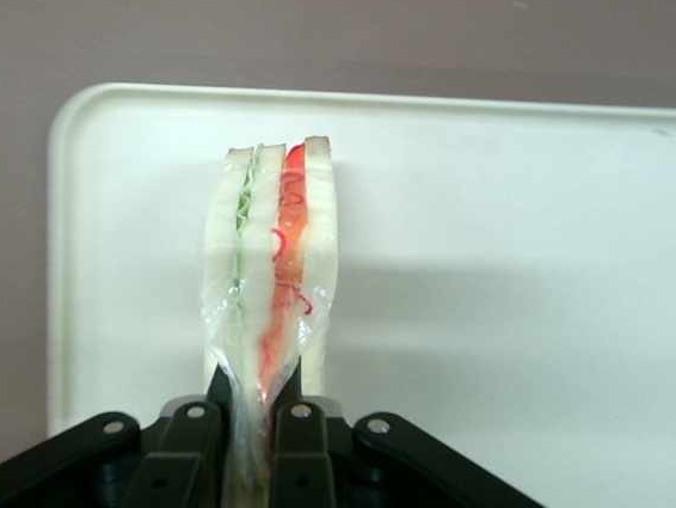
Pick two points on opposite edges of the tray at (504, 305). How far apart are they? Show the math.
True size ≈ 17.5 cm
Edges: (358, 416), (373, 96)
Size in pixels = √((373 − 358)² + (416 − 96)²) = 320 px
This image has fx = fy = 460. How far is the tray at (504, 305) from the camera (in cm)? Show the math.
Distance = focal length × true size ÷ size in pixels = 460 × 17.5 ÷ 320 = 25.2 cm
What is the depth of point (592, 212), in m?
0.253
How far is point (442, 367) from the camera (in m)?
0.256
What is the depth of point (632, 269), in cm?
25.6
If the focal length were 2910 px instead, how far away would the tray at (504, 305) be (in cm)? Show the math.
Distance = focal length × true size ÷ size in pixels = 2910 × 17.5 ÷ 320 = 159.1 cm
